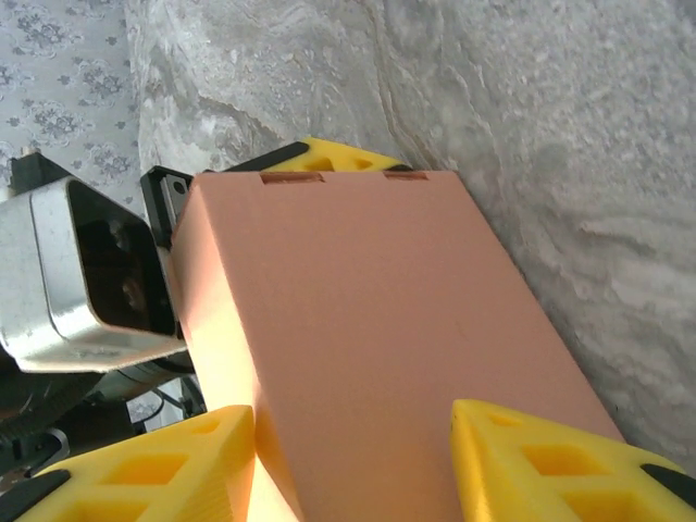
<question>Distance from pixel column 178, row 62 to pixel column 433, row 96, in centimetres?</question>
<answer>About 34.2 centimetres, straight-line.</answer>
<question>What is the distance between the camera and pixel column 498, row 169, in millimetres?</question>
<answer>The depth is 155 millimetres.</answer>
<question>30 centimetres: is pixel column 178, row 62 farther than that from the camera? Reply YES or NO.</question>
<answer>YES</answer>
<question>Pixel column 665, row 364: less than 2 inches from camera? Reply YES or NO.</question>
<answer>NO</answer>
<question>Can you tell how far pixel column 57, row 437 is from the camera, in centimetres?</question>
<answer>It's roughly 21.3 centimetres from the lens.</answer>
